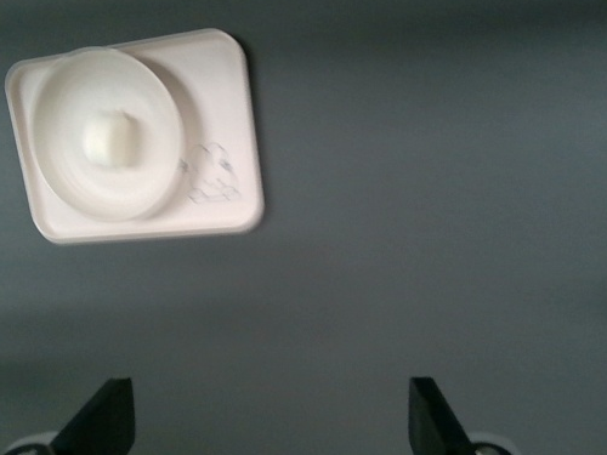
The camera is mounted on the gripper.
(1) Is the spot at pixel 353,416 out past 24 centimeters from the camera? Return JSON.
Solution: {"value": true}
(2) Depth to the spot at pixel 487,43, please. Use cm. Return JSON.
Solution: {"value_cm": 45.8}
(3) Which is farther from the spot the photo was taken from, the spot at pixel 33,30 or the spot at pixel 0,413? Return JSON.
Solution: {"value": "spot at pixel 0,413"}
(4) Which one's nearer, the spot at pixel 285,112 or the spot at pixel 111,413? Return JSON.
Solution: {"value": "spot at pixel 111,413"}
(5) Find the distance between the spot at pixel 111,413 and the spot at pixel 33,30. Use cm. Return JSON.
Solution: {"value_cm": 56.4}
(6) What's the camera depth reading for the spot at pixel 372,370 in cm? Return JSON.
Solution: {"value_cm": 55.1}
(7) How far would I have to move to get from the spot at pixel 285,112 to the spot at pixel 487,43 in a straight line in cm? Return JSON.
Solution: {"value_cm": 21.1}
